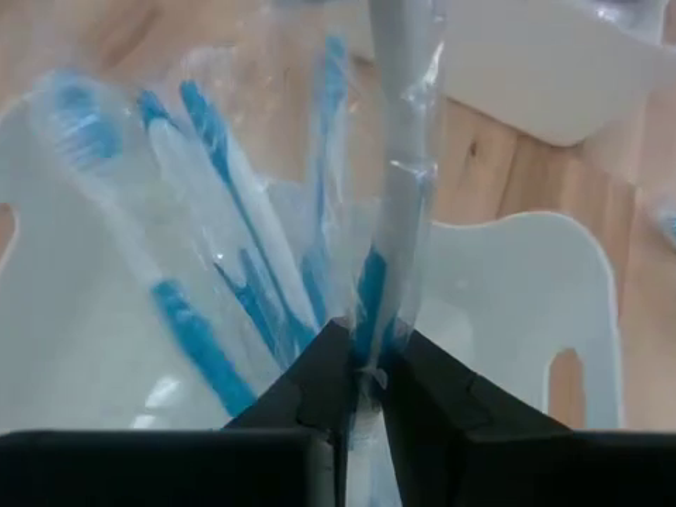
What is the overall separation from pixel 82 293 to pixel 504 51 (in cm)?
23.3

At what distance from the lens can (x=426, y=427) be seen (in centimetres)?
7.0

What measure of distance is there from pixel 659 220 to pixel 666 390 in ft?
0.33

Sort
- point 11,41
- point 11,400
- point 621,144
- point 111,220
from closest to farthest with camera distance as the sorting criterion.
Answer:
point 11,400, point 111,220, point 11,41, point 621,144

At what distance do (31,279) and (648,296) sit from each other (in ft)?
0.99

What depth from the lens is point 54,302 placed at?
185mm

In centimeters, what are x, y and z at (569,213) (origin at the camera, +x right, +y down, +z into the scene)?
(13.1, -2.3, 26.1)

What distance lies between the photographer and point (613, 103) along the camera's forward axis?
23.8cm

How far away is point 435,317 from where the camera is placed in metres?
0.22

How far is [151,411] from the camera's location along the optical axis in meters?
0.18

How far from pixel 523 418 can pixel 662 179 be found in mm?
293

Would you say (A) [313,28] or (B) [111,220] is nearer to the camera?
(B) [111,220]

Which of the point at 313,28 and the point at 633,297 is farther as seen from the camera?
the point at 313,28

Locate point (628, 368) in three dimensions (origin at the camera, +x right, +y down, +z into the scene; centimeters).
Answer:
(14.6, 5.8, 23.0)

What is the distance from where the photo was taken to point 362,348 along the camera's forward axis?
3.68 inches

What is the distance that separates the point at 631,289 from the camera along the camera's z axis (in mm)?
248

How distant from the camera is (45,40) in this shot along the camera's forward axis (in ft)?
0.78

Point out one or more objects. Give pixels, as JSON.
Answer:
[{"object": "wrapped blue toothbrush", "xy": [392, 183]}]
